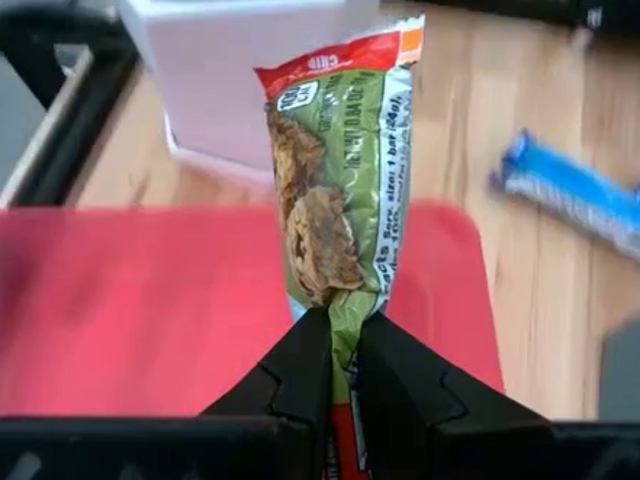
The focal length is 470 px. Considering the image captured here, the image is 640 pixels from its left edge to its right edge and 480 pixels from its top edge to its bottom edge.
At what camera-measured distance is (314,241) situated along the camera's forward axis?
103 mm

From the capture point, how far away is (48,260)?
26.9 cm

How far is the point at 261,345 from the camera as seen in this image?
0.853 feet

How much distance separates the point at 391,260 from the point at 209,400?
18.5 cm

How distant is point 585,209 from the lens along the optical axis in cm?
27.8

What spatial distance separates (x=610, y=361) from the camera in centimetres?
25.6

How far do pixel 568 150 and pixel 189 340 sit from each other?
266mm

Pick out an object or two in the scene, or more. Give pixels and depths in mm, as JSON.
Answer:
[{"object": "green-and-red granola bar", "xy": [341, 186], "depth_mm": 101}, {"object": "white planter", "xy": [232, 55], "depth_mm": 198}]

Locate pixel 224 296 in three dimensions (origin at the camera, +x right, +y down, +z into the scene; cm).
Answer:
(-5.6, 3.3, 27.1)

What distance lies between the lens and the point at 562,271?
277 millimetres

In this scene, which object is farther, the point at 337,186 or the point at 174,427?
the point at 337,186

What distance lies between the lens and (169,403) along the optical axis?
0.247 meters

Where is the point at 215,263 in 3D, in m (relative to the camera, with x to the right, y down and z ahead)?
(-0.061, 0.014, 0.271)

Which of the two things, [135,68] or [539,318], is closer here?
[539,318]

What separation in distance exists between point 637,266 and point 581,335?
57 millimetres

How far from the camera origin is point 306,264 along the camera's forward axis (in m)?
0.103

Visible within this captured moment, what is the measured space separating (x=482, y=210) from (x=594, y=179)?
6.4 centimetres
